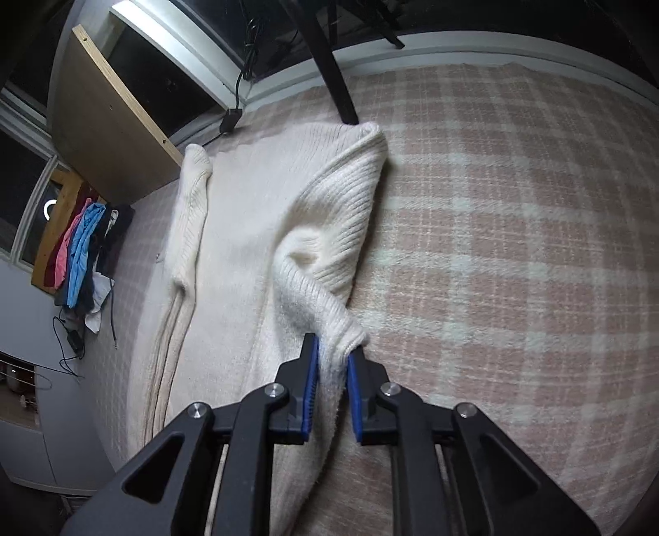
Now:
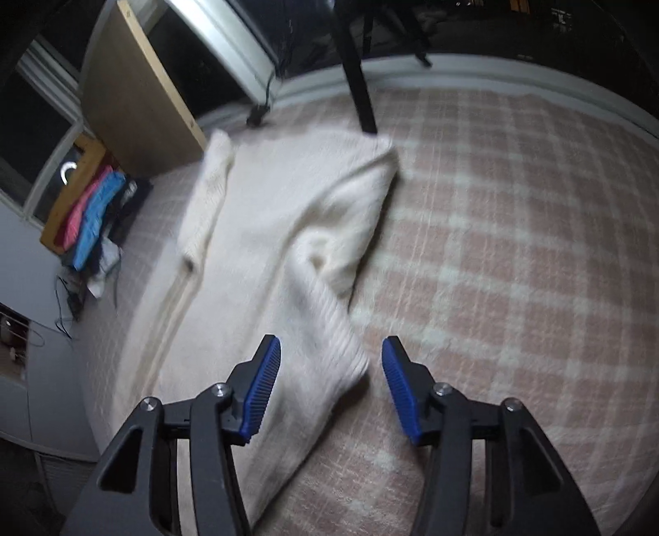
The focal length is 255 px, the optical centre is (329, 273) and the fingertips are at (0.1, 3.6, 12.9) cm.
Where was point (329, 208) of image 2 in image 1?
[316, 203]
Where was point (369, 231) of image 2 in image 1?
[363, 222]
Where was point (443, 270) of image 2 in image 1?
[454, 258]
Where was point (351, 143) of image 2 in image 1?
[332, 134]
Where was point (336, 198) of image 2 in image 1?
[322, 191]
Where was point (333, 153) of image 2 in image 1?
[314, 148]
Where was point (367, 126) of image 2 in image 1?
[347, 115]
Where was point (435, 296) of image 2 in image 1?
[451, 287]
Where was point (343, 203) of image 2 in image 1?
[330, 195]
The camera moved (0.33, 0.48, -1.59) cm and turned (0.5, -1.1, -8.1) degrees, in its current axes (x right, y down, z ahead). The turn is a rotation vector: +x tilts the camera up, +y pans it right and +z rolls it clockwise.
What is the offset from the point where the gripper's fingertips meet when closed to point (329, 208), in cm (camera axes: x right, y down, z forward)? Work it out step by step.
Match in image 1: (316, 203)
Lens distortion: small
With the camera's turn undone = (316, 203) rotated by (-0.5, 1.1, 8.1) degrees = (331, 205)
Shift in y = 205 - 208 = -3 px, too small to triangulate
Depth: about 17.5 cm
Right of the camera = (x - centre x) * depth / focal length = (329 - 329) * 17.5 / 255 = 0.0 cm
Down from the camera = (y - centre y) * depth / focal length = (208 - 273) * 17.5 / 255 = -4.5 cm
Offset = (right, down, depth) - fingertips = (0.0, -4.5, 17.5) - (0.1, 3.6, 12.9) = (-0.1, -8.1, 4.6) cm
Between the fingers? no
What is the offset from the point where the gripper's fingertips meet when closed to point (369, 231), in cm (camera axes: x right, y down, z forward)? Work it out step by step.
Match in image 1: (363, 222)
Lens distortion: small
With the camera's turn undone = (363, 222) rotated by (-0.5, 1.1, 8.1) degrees = (375, 230)
Shift in x = 375 - 369 = 6 px, too small to triangulate
Depth: about 16.9 cm
Right of the camera = (x - centre x) * depth / focal length = (369 - 329) * 16.9 / 255 = 2.7 cm
Down from the camera = (y - centre y) * depth / focal length = (231 - 273) * 16.9 / 255 = -2.8 cm
Offset = (right, down, depth) - fingertips = (2.7, -2.8, 16.9) - (0.1, 3.6, 12.9) = (2.6, -6.4, 4.0) cm
Between the fingers? no
